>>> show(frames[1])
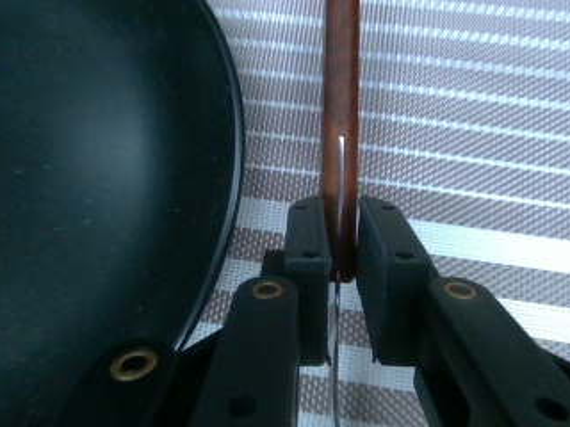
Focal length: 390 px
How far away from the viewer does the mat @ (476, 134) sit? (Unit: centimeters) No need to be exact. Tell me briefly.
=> Roughly 14 centimetres.
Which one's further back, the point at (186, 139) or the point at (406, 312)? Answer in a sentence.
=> That would be the point at (186, 139).
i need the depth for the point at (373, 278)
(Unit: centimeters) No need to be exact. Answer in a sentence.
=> The camera is 8 centimetres from the point at (373, 278).
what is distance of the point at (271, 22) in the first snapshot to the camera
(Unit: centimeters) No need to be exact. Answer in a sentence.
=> The depth is 15 centimetres.
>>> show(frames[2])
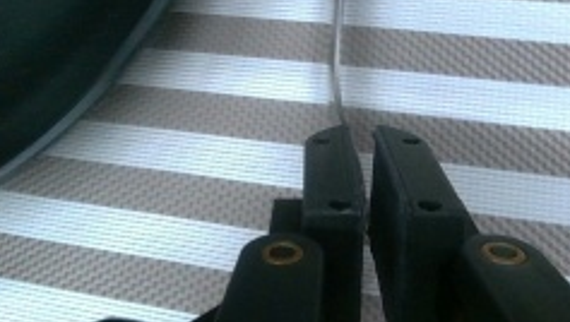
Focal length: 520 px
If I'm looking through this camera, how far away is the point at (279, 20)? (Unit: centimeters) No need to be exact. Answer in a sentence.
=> Its depth is about 14 centimetres.
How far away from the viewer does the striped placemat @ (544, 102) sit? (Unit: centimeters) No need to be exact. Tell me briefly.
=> 12 centimetres.
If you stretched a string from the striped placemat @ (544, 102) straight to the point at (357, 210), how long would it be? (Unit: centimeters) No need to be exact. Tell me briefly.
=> Looks like 8 centimetres.
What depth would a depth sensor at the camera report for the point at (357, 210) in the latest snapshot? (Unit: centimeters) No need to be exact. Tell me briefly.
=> Roughly 8 centimetres.
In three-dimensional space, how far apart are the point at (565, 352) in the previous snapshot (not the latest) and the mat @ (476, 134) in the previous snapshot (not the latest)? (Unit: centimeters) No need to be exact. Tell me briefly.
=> Around 8 centimetres, point to point.
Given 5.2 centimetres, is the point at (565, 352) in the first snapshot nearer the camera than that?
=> no
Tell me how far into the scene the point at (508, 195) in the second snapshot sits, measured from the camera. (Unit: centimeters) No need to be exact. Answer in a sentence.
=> I'd estimate 12 centimetres.
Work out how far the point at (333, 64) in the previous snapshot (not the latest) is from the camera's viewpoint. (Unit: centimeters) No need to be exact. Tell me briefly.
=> Around 10 centimetres.
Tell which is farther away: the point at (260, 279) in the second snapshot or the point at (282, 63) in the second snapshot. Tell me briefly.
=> Probably the point at (282, 63) in the second snapshot.
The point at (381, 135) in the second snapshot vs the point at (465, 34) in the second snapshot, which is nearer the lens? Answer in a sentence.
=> It looks like the point at (381, 135) in the second snapshot is nearer.
